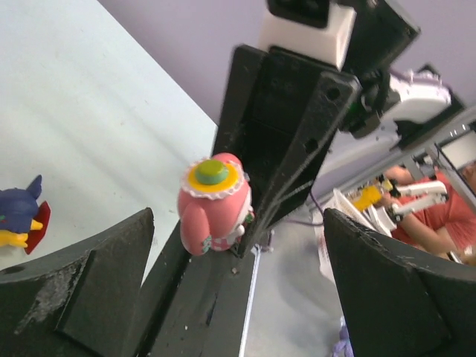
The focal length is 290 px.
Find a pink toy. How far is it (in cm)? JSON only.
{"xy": [216, 210], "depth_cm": 14.1}
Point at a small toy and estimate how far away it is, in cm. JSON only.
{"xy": [24, 221], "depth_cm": 24.5}
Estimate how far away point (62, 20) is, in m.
0.499
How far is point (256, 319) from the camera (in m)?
0.444
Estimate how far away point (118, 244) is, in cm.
10.7
